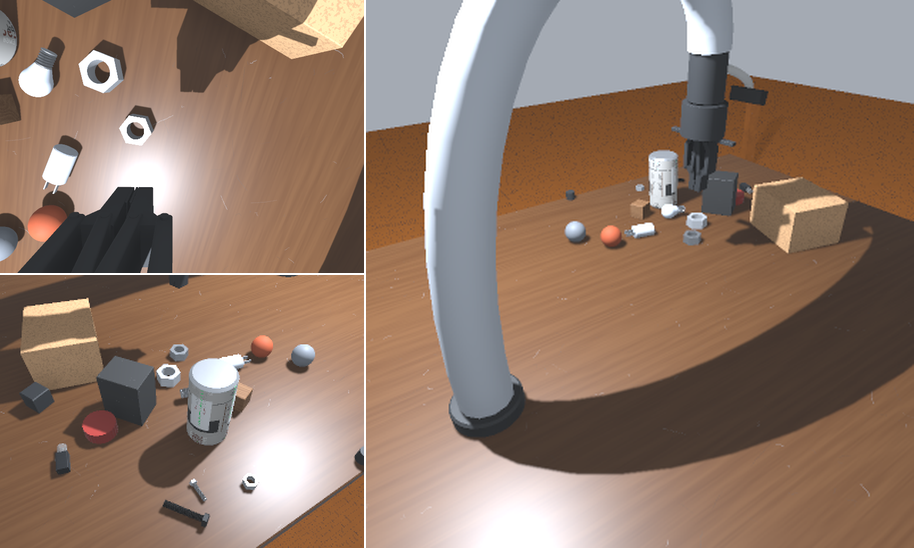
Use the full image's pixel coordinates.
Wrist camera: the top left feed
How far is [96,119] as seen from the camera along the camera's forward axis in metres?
0.274

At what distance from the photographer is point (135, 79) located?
0.261 m

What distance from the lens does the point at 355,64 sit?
24.8 centimetres

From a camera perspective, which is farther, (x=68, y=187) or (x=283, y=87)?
(x=68, y=187)

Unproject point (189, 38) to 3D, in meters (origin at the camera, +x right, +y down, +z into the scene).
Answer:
(0.008, -0.107, 0.248)

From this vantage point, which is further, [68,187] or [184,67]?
[68,187]

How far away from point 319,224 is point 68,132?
0.341 metres

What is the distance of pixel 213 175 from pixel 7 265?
327 mm

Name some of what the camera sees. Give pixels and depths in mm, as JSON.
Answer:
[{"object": "bulb", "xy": [38, 75], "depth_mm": 237}, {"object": "plug", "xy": [59, 165], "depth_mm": 265}, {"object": "ball", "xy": [45, 221], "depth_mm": 267}, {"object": "nut", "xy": [129, 134], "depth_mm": 266}]

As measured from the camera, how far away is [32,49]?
10.14 inches

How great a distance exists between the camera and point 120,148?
28.1 centimetres

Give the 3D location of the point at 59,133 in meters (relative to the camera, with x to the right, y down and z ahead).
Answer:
(-0.150, -0.003, 0.280)

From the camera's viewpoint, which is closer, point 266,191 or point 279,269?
point 266,191

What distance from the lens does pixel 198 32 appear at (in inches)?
9.71

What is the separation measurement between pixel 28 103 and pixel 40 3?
11.2 cm

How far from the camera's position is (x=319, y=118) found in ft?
0.863

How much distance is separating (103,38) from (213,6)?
4.81 inches

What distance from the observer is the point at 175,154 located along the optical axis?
0.280m
